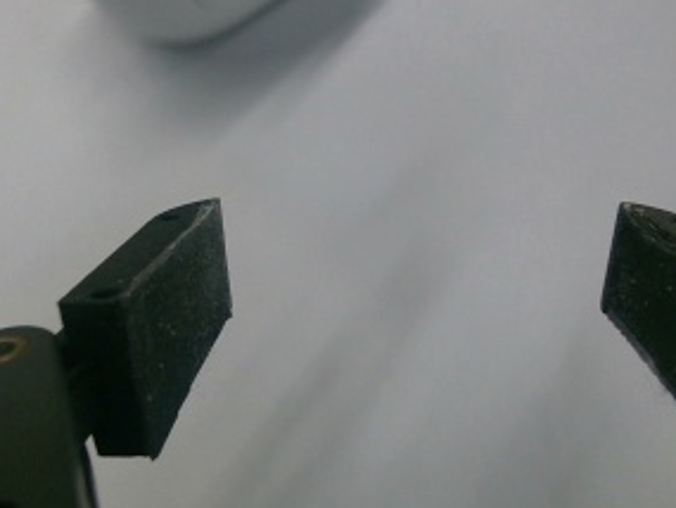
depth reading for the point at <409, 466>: 16.5 cm.
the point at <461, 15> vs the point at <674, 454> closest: The point at <674, 454>.
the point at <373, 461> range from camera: 16.6 cm.
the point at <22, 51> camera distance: 22.8 cm.
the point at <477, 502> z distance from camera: 16.0 cm.
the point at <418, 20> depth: 22.2 cm.
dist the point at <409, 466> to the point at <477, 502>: 2.4 cm.
